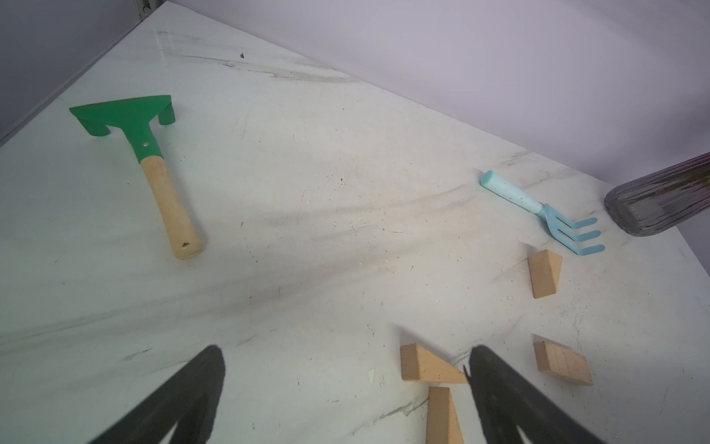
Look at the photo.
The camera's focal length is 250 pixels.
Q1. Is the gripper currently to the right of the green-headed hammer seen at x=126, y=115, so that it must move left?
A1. yes

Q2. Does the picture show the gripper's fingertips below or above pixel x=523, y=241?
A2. below

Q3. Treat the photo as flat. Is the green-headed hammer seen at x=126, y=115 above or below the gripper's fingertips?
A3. above

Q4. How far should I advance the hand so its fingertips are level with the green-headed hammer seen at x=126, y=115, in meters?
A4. 0.174

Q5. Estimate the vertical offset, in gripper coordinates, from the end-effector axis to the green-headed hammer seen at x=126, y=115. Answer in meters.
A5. up 0.065

